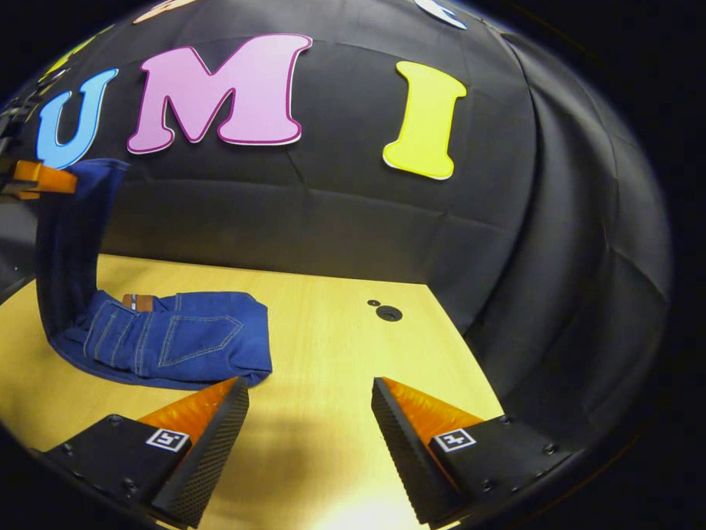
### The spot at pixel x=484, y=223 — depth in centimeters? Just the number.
50.7

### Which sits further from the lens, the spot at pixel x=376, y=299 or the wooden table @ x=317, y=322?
spot at pixel x=376, y=299

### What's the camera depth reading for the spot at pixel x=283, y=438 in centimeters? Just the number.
20.5

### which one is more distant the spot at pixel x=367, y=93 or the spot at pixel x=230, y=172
spot at pixel x=230, y=172

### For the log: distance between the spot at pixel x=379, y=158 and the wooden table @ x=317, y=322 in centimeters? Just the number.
36.2

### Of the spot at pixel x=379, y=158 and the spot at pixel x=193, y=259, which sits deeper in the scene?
spot at pixel x=193, y=259

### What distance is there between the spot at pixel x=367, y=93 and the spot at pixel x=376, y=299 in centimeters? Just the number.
46.9

